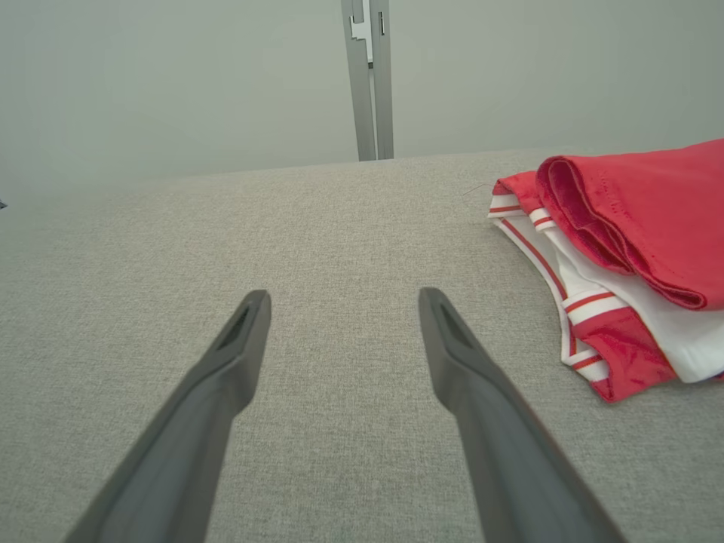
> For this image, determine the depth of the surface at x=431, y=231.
about 328 mm
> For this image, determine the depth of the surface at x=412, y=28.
about 639 mm
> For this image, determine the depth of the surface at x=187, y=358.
about 248 mm
